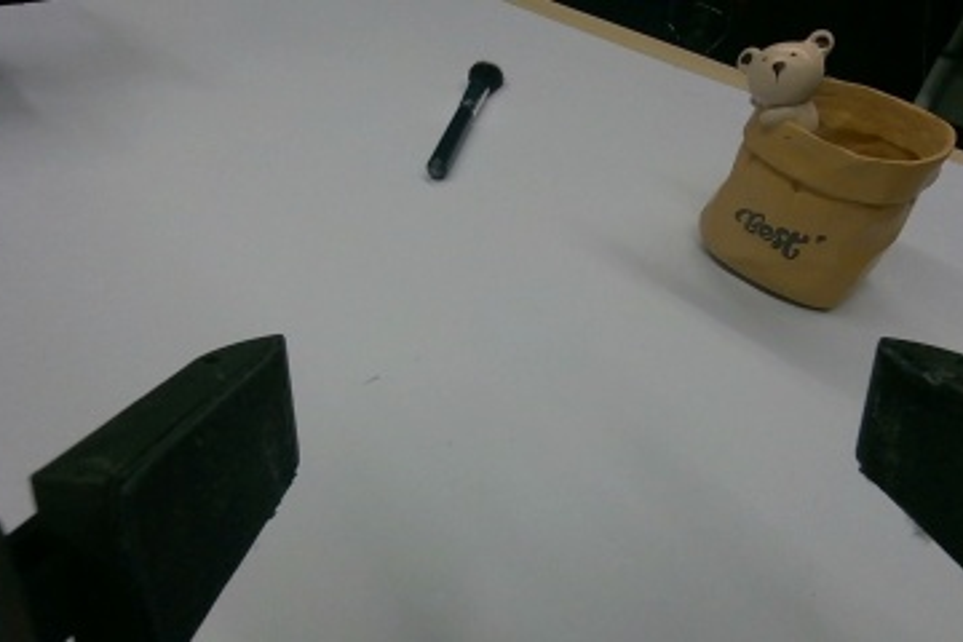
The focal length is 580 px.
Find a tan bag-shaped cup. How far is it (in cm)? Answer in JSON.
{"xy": [827, 188], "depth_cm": 22.7}
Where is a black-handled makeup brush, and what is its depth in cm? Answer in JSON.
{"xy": [469, 105], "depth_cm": 38.4}
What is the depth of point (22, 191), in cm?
29.6
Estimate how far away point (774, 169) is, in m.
0.240
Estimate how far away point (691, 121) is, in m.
0.405
